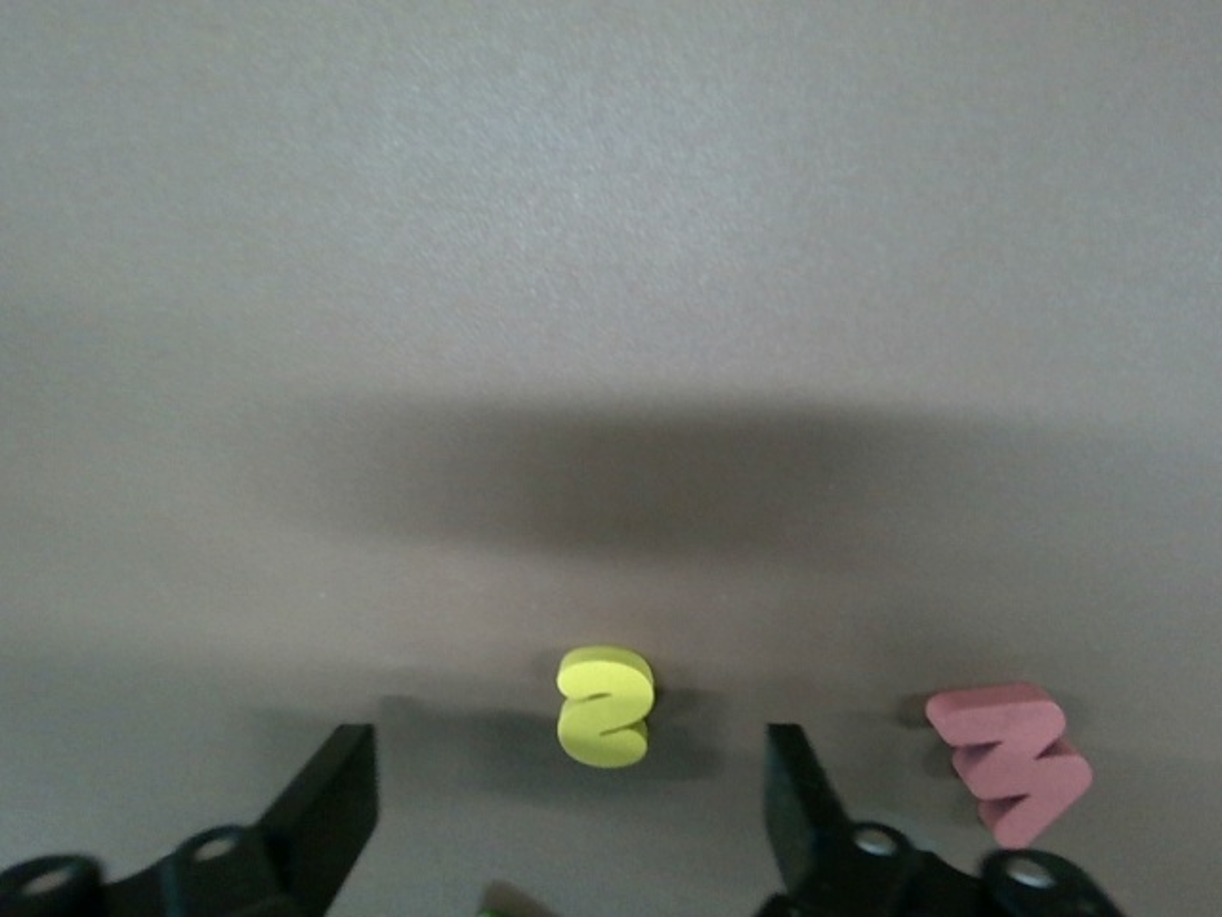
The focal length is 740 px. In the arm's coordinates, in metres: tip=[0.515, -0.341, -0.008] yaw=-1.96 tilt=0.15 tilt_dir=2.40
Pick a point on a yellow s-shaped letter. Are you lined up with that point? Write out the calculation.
Yellow s-shaped letter: at (606, 707)
Spot straight below the gripper: (570, 747)
Gap right in the picture ≈ 0.009 m
Gap up in the picture ≈ 0.013 m
Picture right, in the arm's axes = (cos(yaw), sin(yaw)) = (cos(-1.96), sin(-1.96)) = (-0.379, -0.925)
Picture up, in the arm's axes = (-sin(yaw), cos(yaw)) = (0.925, -0.379)
Move = gap right × picture right + gap up × picture up = 0.009 × (-0.379, -0.925) + 0.013 × (0.925, -0.379) = (0.009, -0.013) m
New position = tip + move = (0.515, -0.341) + (0.009, -0.013) = (0.524, -0.354) m
Length of the move = √(0.009² + (-0.013)²) = 0.016 m
Lined up (within 0.02 m)? 0.016 < 0.02, so yes
